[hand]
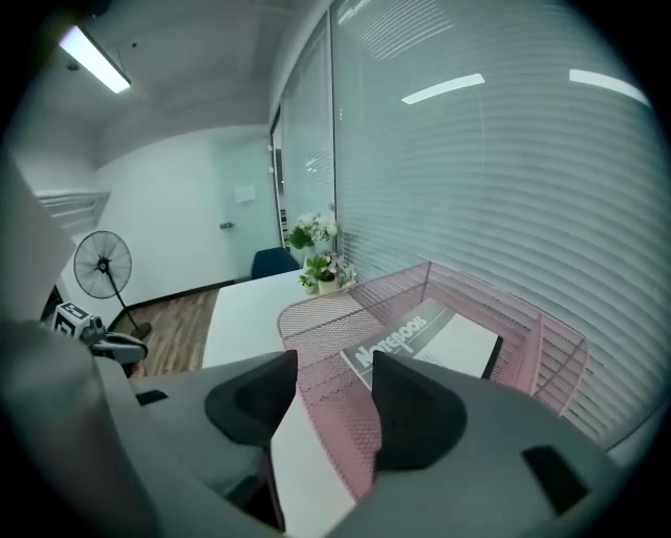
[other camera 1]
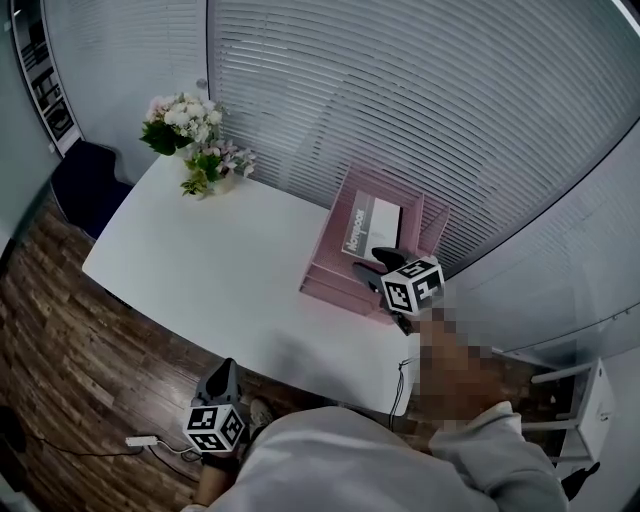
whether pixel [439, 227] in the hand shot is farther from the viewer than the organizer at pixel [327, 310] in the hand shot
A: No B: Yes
B: Yes
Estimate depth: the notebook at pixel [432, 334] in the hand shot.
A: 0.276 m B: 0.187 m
B: 0.187 m
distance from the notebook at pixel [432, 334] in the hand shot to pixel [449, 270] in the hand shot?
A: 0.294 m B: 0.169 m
B: 0.169 m
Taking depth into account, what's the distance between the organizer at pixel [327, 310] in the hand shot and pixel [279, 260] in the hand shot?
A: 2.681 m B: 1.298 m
B: 1.298 m
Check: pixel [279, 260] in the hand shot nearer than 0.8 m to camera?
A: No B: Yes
A: No
